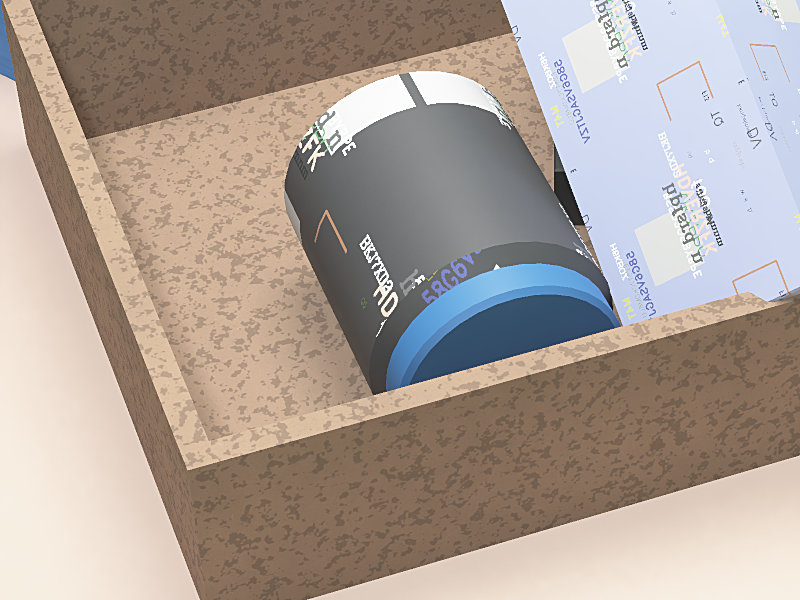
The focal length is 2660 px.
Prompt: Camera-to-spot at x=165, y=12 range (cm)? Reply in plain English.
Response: Judging by eye, the spot at x=165, y=12 is 100.9cm from the camera.

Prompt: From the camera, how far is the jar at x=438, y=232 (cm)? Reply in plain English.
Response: The depth at the jar at x=438, y=232 is 86.2cm.

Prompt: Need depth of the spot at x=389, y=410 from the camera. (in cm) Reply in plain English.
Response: From the viewpoint of this photo, the spot at x=389, y=410 is 82.2cm away.

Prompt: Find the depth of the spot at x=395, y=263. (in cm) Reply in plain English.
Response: Judging by eye, the spot at x=395, y=263 is 86.4cm from the camera.

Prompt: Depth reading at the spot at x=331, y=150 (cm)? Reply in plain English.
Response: The distance from the camera to the spot at x=331, y=150 is 90.9cm.

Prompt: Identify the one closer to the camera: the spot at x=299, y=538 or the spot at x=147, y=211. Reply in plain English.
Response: Between the spot at x=299, y=538 and the spot at x=147, y=211, the one more in the foreground is the spot at x=299, y=538.

